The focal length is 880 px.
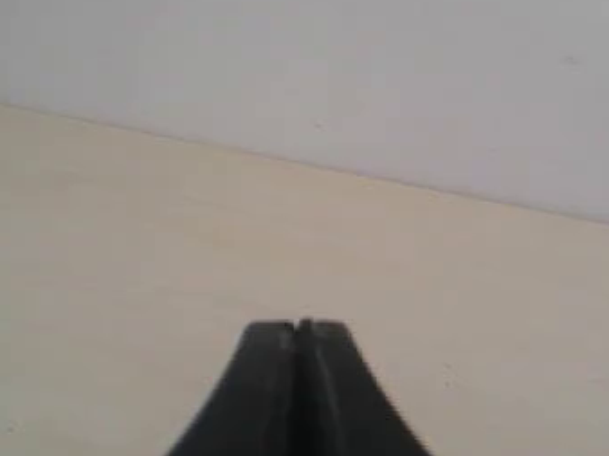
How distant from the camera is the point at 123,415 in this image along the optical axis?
1.391 feet

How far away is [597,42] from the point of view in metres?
0.630

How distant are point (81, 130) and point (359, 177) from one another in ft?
0.727

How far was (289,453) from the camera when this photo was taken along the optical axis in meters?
0.091

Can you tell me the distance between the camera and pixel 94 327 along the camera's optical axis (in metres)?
0.478

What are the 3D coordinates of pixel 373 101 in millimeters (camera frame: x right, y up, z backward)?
(53, 97, -673)

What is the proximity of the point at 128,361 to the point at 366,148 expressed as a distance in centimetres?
30.3

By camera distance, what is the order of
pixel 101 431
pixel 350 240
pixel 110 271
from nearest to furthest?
pixel 101 431
pixel 110 271
pixel 350 240

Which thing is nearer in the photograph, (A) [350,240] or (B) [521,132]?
(A) [350,240]

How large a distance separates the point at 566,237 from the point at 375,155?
0.156 m

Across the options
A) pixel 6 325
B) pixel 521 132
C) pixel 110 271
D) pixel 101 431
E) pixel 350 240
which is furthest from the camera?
pixel 521 132

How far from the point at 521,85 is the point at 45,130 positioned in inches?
14.29

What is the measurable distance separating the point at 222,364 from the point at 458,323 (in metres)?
0.154

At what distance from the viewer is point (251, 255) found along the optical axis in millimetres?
569

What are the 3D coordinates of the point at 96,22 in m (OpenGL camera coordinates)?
(-0.159, 0.157, -0.666)

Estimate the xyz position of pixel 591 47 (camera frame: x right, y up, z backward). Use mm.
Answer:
(207, 130, -633)

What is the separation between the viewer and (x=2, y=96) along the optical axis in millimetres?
708

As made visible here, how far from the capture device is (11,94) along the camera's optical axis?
70.6 centimetres

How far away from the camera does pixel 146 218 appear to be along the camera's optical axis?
0.585 meters

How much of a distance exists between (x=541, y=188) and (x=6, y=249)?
400 mm

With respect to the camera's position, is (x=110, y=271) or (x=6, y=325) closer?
(x=6, y=325)

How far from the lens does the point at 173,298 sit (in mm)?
513

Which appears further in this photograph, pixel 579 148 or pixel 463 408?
pixel 579 148
